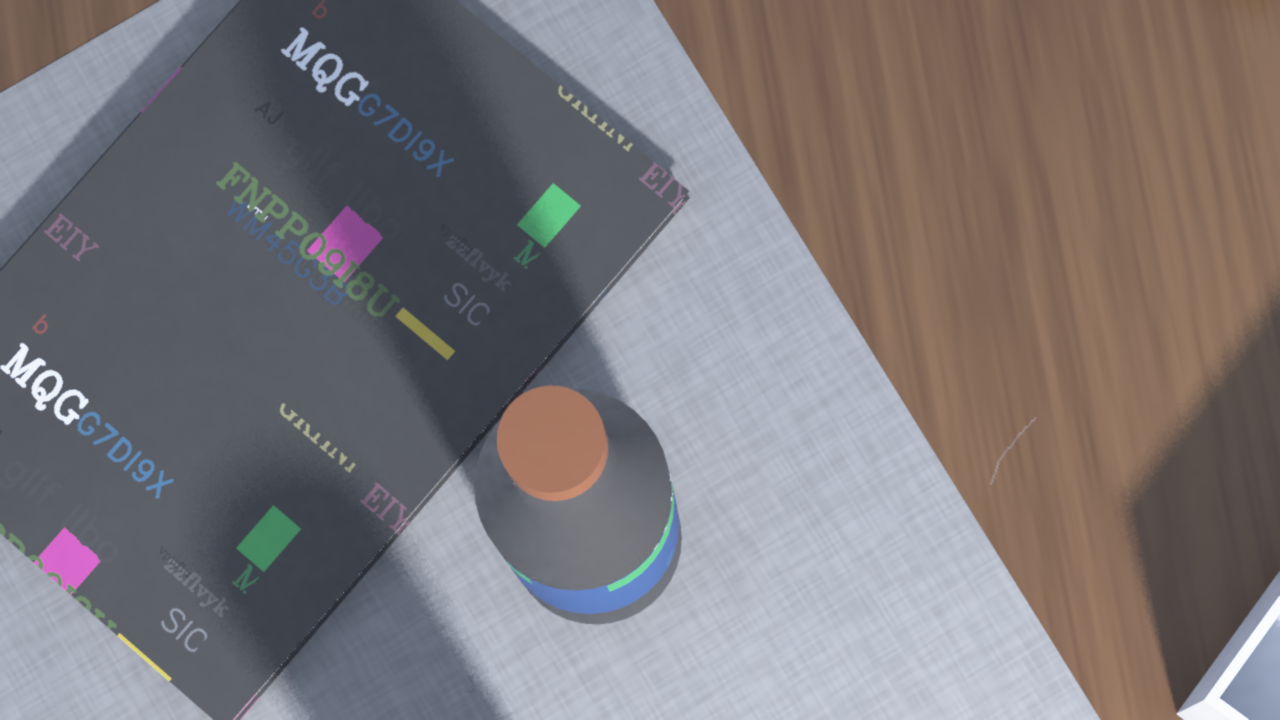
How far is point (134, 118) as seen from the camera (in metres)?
1.110

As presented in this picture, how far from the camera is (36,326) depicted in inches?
43.21

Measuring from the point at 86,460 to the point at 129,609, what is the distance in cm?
5.5

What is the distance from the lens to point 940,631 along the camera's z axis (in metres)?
1.077

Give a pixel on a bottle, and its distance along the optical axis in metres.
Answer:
(580, 503), 0.891 metres

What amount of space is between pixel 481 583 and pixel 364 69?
0.617 feet

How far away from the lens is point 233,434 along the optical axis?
3.569 ft

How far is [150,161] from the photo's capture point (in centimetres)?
110.6

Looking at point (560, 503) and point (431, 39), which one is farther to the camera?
point (431, 39)

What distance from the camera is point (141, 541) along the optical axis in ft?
3.551

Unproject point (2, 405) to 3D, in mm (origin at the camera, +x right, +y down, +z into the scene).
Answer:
(-224, 16, 1093)

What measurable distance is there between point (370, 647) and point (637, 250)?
16.7cm

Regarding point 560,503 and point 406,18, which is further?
point 406,18

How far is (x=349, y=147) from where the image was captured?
110.4 centimetres

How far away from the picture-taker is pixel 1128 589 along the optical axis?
1078 millimetres

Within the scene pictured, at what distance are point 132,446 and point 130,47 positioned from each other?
5.84 inches

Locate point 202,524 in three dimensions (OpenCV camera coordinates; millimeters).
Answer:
(-152, 57, 1083)
